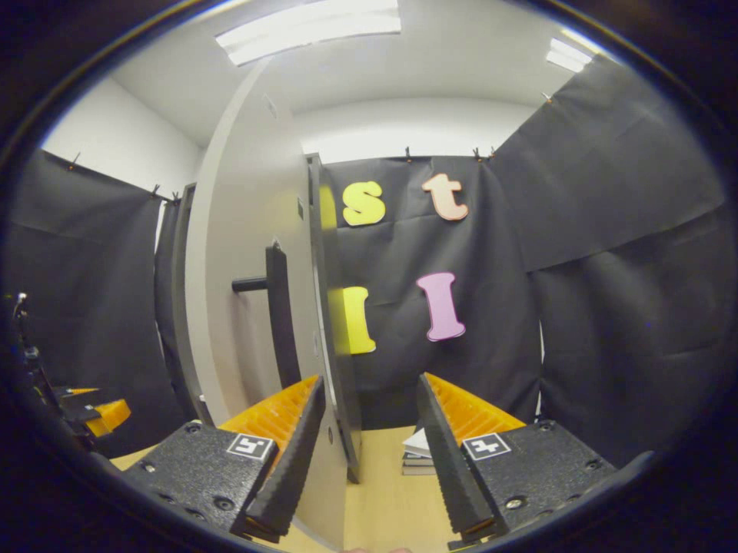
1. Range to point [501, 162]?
Around 44.0 centimetres.
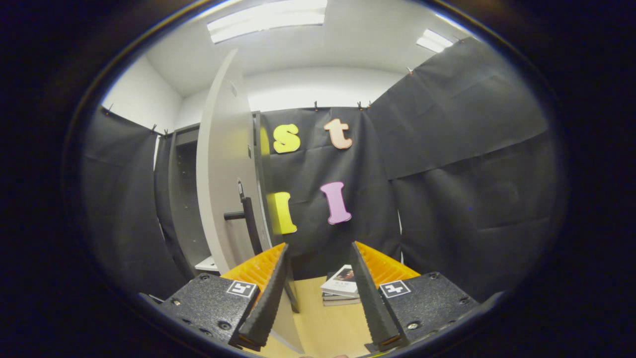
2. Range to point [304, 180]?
Around 47.8 centimetres.
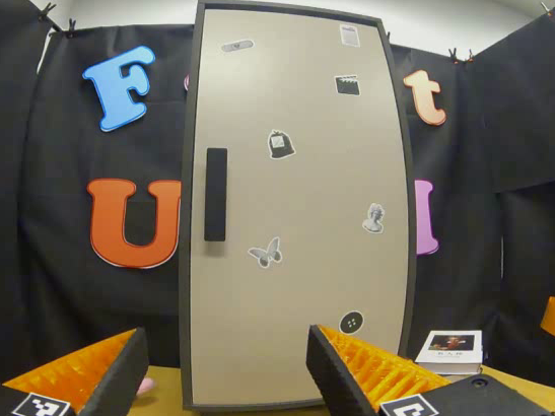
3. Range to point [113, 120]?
Around 96.2 centimetres.
